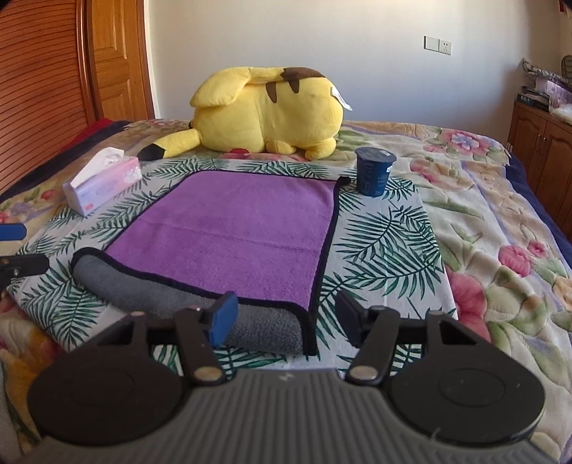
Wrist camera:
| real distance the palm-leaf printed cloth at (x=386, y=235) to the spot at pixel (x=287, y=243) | 12.7 centimetres. |
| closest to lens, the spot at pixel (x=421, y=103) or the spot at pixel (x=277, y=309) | The spot at pixel (x=277, y=309). |
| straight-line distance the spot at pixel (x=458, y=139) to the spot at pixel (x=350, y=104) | 84.8 centimetres. |
